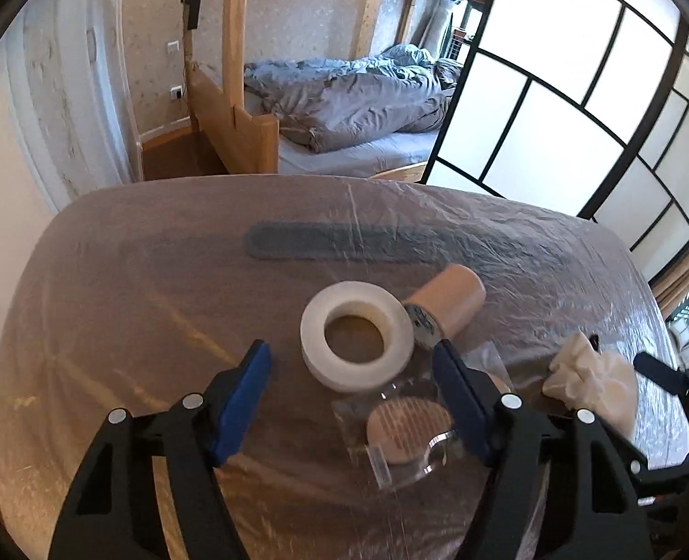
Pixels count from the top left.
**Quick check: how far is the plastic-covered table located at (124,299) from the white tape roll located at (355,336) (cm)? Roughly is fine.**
13 cm

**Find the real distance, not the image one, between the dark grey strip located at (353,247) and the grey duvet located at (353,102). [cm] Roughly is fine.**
121 cm

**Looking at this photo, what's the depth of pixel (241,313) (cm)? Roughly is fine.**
13 cm

